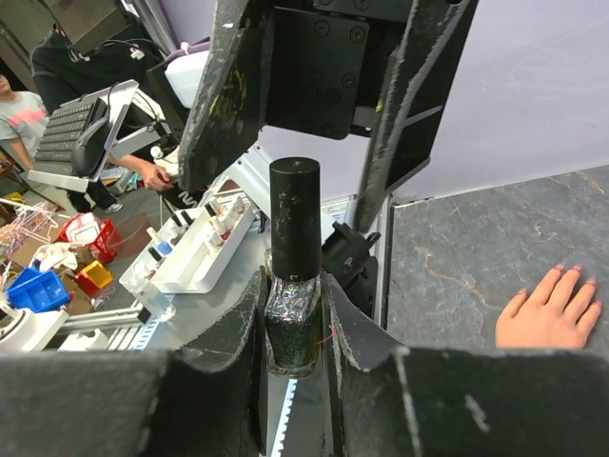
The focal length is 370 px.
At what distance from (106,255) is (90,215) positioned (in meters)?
0.437

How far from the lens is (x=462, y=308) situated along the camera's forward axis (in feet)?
1.681

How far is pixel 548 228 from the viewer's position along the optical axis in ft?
1.822

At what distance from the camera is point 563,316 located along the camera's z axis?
1.388ft

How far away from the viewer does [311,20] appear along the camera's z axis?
0.151 metres

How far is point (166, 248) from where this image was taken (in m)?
0.905

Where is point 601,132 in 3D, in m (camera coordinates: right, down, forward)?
(0.521, -0.168, 0.641)

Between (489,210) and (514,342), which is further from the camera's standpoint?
(489,210)

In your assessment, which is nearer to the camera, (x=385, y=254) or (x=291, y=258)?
(x=291, y=258)

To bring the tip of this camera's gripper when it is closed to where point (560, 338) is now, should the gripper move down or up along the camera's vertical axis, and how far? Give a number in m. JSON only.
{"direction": "down", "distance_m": 0.099}

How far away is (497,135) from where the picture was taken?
2.237 ft

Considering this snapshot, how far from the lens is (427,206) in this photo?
70.8cm

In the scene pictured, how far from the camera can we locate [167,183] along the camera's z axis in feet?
4.515

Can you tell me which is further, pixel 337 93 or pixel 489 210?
pixel 489 210

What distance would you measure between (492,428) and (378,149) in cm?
8.4

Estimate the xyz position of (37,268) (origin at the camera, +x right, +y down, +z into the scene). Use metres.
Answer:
(-1.927, 0.282, 2.674)

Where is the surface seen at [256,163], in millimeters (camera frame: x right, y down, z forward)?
(-61, -87, 490)

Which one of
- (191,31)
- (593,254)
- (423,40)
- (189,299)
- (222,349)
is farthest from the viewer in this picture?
(189,299)

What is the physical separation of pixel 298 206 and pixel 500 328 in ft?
1.422

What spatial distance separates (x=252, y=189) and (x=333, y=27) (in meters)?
0.355

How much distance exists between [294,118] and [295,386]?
44.5 cm

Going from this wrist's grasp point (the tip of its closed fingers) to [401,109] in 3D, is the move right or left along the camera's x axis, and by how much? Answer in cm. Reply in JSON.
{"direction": "right", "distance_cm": 3.1}

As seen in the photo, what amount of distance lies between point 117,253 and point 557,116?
10.305ft

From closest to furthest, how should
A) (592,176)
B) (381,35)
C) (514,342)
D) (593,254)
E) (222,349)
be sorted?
1. (222,349)
2. (381,35)
3. (514,342)
4. (593,254)
5. (592,176)

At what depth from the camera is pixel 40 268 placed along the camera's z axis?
2649 mm

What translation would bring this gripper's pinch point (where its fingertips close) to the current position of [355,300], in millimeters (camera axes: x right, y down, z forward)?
(80, 84, 402)

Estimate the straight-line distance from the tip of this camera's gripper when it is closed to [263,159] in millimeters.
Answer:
373
